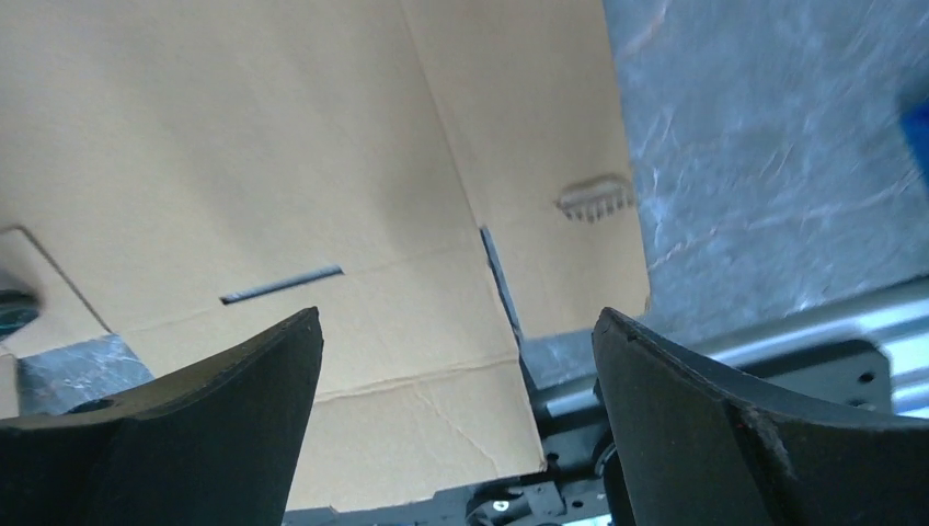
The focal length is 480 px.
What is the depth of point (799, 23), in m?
0.146
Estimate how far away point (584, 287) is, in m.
0.196
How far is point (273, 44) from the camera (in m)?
0.158
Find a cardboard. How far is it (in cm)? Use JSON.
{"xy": [250, 143], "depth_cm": 17.4}
